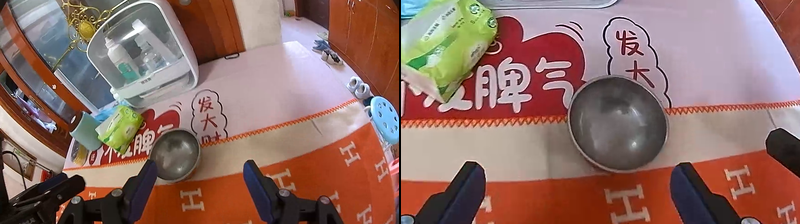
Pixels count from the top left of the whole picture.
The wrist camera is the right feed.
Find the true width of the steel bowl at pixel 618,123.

11 centimetres.

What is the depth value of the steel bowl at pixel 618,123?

31 centimetres.

